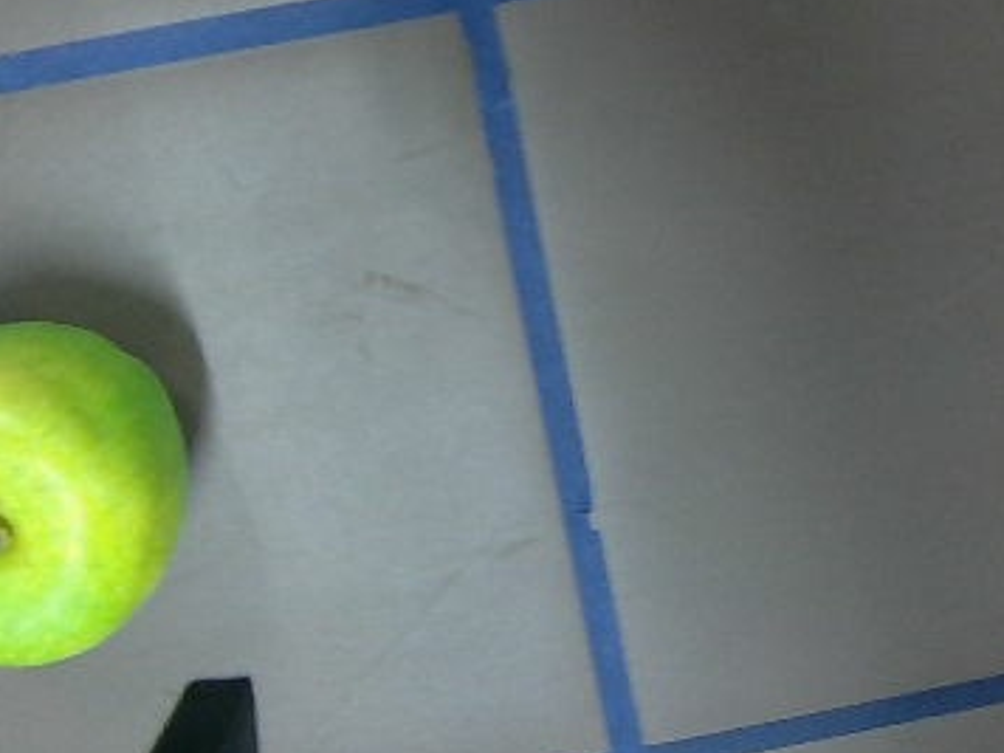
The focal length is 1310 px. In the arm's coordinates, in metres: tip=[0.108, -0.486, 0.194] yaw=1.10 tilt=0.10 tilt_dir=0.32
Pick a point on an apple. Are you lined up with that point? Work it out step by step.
Apple: pixel (15, 466)
Where the gripper would land: (542, 300)
Error right in the image ≈ -0.125 m
Error up in the image ≈ -0.017 m
Image right, in the arm's axes = (cos(yaw), sin(yaw)) = (cos(1.10), sin(1.10)) = (0.454, 0.891)
Image up, in the arm's axes = (-sin(yaw), cos(yaw)) = (-0.891, 0.454)
Move = error right × image right + error up × image up = -0.125 × (0.454, 0.891) + (-0.017) × (-0.891, 0.454) = (-0.042, -0.119) m
New position = tip + move = (0.108, -0.486) + (-0.042, -0.119) = (0.066, -0.605) m
Length of the move = √((-0.042)² + (-0.119)²) = 0.126 m
Lined up (within 0.02 m)? 0.126 ≥ 0.02, so no
